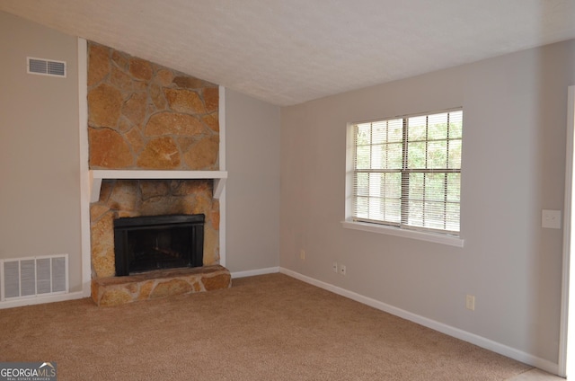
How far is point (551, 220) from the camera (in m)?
2.889
